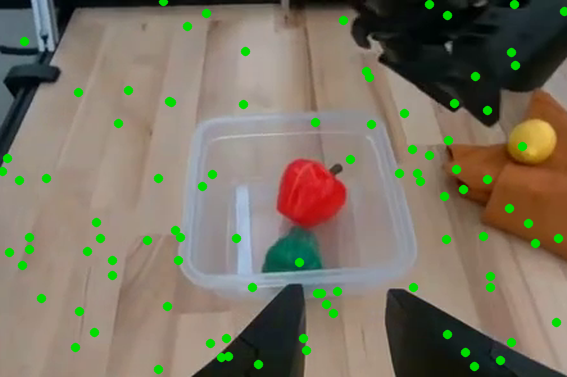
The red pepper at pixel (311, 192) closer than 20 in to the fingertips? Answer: yes
